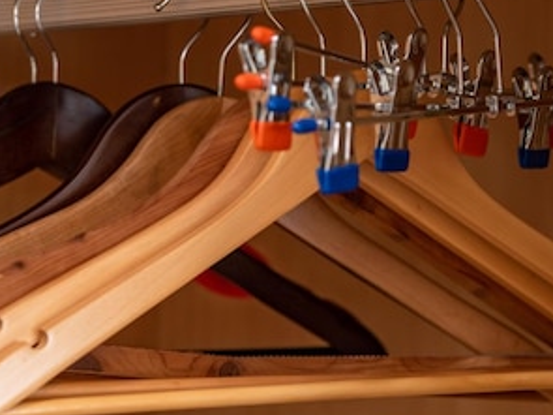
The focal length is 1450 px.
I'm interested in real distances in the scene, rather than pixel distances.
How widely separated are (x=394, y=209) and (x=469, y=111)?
10 centimetres

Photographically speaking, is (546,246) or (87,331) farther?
(546,246)

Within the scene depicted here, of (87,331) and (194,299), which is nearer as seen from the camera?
(87,331)

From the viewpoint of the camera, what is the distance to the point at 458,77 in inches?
40.2

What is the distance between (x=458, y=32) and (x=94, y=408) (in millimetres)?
392

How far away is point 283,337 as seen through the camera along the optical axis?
5.47 ft

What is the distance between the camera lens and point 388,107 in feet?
3.09

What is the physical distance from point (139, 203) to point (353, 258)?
0.66 ft

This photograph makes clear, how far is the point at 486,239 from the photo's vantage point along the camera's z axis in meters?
1.06

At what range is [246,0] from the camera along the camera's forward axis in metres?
1.13

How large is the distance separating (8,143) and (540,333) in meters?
0.45

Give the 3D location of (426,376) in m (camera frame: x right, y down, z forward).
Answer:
(0.10, 0.11, 0.97)

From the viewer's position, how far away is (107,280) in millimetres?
876

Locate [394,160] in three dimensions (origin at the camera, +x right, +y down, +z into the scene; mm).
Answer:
(76, -30, 933)

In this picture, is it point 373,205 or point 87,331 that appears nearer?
point 87,331

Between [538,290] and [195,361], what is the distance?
267 millimetres

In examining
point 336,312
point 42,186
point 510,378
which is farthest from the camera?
point 42,186

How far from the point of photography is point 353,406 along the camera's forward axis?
63.8 inches

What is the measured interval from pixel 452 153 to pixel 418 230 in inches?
2.6

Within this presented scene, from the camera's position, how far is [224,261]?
1.21 meters

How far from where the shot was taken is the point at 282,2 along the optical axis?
43.5 inches

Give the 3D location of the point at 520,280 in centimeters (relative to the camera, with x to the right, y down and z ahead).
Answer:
(18, 5, 108)

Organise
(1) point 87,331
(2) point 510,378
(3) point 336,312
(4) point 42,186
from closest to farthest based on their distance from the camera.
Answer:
1. (1) point 87,331
2. (2) point 510,378
3. (3) point 336,312
4. (4) point 42,186
